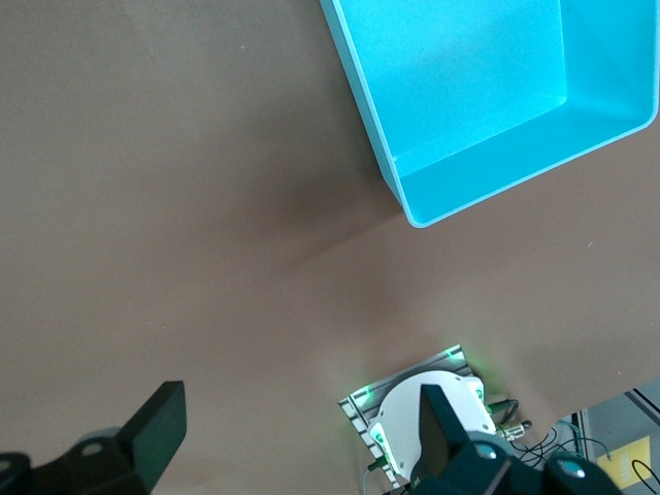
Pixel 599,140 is 3.8 in above the work surface.
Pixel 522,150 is 2.2 in above the work surface.
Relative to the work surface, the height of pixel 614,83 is 2.5 in.
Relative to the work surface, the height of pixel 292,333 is 0.0 in.
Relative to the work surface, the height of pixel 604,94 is 2.1 in.
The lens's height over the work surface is 16.1 in.
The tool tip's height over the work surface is 11.4 in.
